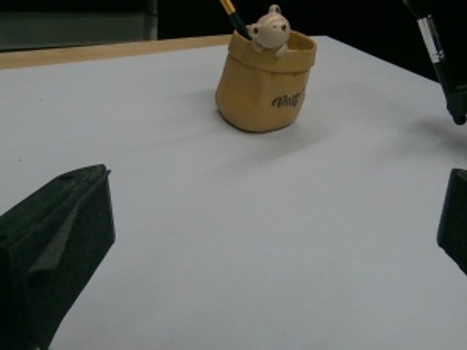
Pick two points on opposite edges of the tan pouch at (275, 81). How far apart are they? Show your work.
True size ≈ 7.6 cm
Endpoints: (224, 68), (305, 90)
Size in pixels = √((305 − 224)² + (90 − 68)²) = 84 px
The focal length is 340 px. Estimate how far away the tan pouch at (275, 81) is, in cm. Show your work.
Distance = focal length × true size / size in pixels = 340 × 7.6 / 84 = 30.8 cm
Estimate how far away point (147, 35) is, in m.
1.749
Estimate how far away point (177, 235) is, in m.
0.203
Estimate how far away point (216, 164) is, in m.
0.266
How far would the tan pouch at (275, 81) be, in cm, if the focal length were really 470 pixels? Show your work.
Distance = focal length × true size / size in pixels = 470 × 7.6 / 84 = 42.5 cm
